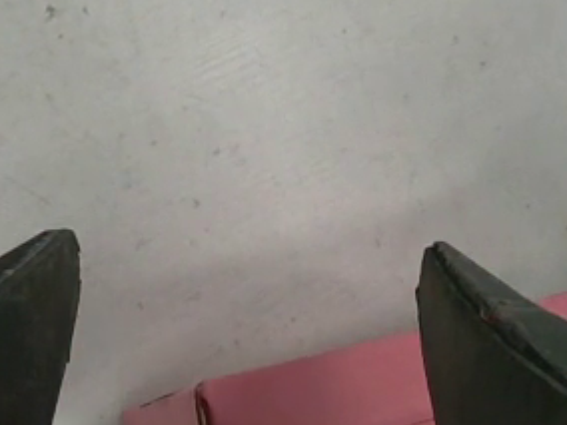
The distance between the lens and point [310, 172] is 29.4 centimetres.
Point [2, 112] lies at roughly 24.0 centimetres from the camera.
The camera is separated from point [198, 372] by 26.3 centimetres.
